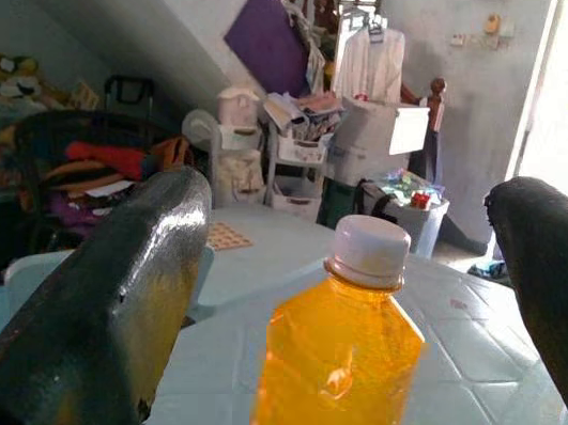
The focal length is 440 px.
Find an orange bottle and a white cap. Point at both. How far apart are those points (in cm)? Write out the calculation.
Orange bottle: pixel (342, 345), depth: about 14.5 cm
White cap: pixel (371, 246), depth: about 14.4 cm
Gap across the image: about 3.5 cm
Depth gap = 14.5 - 14.4 = 0.1 cm
Straight-line distance = sqrt(gap across the image^2 + depth gap^2) = sqrt(3.5^2 + 0.1^2) = 3.5 cm
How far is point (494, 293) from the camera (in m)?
0.65
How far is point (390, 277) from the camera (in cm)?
14.8
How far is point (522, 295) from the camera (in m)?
0.09
